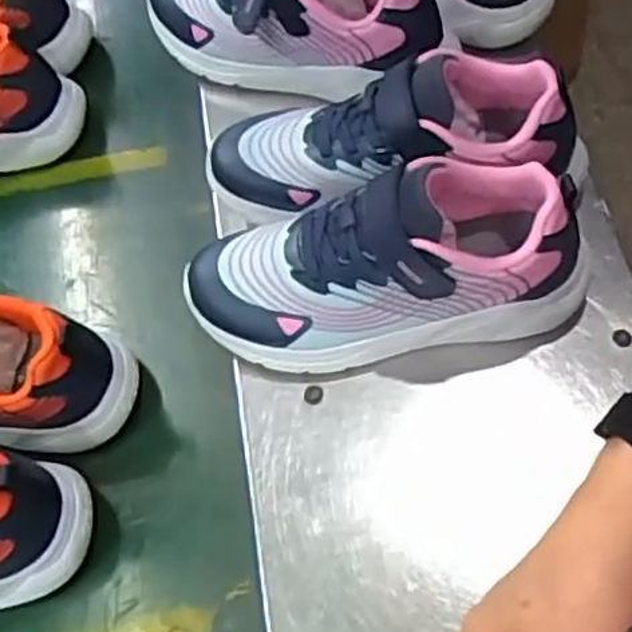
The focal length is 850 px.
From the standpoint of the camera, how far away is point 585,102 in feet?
4.924

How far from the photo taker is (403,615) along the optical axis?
47.6 cm

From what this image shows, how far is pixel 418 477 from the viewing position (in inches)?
20.18

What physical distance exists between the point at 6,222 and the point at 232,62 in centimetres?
21.6

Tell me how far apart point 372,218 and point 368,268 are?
0.029 metres

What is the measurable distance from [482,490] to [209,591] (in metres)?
0.175

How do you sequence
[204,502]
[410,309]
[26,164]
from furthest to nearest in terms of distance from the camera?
1. [26,164]
2. [204,502]
3. [410,309]

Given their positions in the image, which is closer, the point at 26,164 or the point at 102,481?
the point at 102,481

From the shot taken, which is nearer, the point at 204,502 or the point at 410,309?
the point at 410,309

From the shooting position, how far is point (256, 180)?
0.567 m

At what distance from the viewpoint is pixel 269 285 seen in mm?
517

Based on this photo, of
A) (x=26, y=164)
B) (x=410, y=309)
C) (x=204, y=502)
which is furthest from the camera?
(x=26, y=164)

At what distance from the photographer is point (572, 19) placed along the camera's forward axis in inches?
56.51

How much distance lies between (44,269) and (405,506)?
337mm

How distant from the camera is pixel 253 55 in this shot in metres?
0.635

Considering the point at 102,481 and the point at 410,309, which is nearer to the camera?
the point at 410,309

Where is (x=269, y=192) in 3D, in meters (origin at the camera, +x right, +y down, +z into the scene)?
(-0.030, -0.083, 0.568)

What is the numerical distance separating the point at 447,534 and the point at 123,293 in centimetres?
29.3

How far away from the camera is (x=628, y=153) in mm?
1442

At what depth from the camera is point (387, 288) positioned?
49.3cm

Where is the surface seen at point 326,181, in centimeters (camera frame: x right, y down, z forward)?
(0.8, -8.8, 55.0)

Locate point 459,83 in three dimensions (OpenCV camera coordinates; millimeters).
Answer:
(95, -153, 548)

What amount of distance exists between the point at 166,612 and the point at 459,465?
19.5cm
